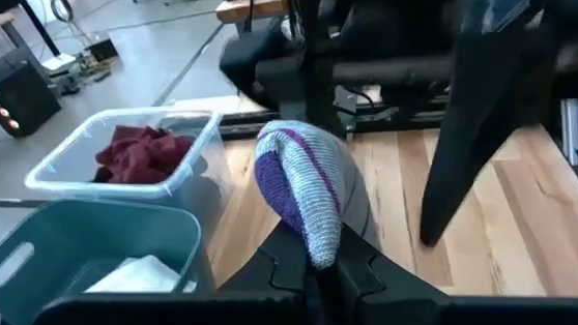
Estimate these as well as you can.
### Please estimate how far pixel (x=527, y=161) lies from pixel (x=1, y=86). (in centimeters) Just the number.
397.0

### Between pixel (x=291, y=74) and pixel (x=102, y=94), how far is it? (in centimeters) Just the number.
412.5

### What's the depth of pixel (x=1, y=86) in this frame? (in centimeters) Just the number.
299.4

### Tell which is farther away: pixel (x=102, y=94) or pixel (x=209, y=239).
pixel (x=102, y=94)

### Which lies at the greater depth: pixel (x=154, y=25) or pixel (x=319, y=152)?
pixel (x=154, y=25)

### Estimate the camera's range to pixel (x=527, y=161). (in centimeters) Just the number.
56.5

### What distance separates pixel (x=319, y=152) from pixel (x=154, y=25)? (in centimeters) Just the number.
588.9

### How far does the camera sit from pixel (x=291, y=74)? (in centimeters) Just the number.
19.0

